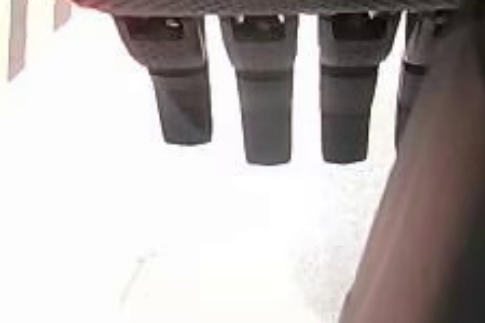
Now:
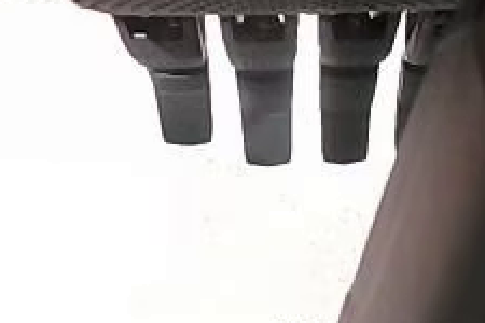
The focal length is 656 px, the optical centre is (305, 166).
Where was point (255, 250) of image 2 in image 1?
out of view
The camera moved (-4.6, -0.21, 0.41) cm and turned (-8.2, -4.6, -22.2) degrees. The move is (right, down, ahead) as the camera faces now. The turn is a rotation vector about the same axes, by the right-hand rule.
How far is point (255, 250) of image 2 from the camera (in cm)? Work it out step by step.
Match in image 1: out of view, so can't triangulate
Estimated depth: about 54.2 cm
